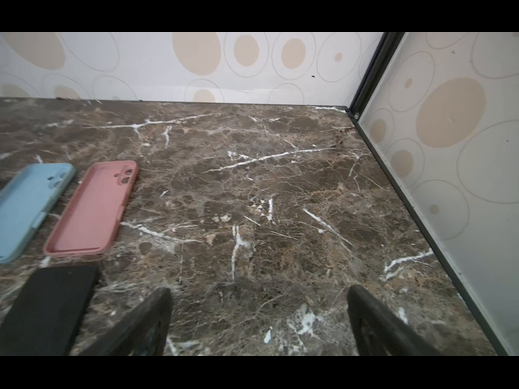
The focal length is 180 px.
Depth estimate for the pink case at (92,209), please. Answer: 267 millimetres
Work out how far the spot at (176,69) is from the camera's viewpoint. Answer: 439 millimetres
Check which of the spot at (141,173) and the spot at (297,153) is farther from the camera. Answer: the spot at (297,153)
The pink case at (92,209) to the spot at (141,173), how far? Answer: 82 millimetres
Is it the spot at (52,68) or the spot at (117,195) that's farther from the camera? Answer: the spot at (52,68)
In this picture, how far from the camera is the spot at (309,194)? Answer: 311 millimetres
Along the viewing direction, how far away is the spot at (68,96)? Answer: 456 millimetres
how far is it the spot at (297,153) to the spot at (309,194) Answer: 98 millimetres
